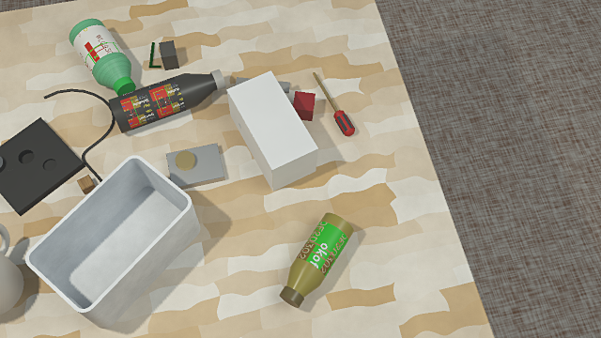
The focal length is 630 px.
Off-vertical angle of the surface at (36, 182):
90°
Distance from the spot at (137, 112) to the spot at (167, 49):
120 mm
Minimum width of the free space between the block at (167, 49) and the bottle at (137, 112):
35 mm
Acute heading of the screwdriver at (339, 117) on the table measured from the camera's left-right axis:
63°
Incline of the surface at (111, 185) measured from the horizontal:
90°
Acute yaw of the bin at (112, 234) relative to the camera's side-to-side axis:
51°
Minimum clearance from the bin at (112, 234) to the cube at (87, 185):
46 mm
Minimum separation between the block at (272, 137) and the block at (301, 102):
10 mm
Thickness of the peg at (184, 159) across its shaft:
28 mm
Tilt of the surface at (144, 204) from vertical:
90°
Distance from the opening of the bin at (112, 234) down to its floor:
90 mm
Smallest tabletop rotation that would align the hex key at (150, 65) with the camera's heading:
4°
